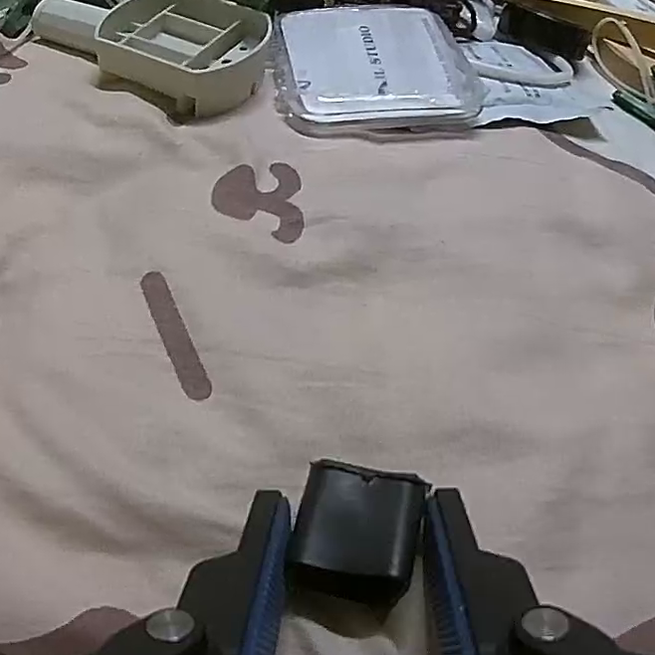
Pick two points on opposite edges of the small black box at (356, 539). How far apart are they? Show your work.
Real span: about 2.6 cm
Opposite edges: (341, 598), (374, 469)
Apparent span = sqrt((374 - 341)^2 + (598 - 469)^2) = 133 px
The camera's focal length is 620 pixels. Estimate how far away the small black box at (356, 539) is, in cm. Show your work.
Distance = focal length * real span / apparent span = 620 * 2.6 / 133 = 12.1 cm
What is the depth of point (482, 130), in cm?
21.0
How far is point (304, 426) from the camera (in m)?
0.140
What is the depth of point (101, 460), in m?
0.122
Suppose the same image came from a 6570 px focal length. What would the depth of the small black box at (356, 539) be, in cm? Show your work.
Distance = focal length * real span / apparent span = 6570 * 2.6 / 133 = 128.4 cm
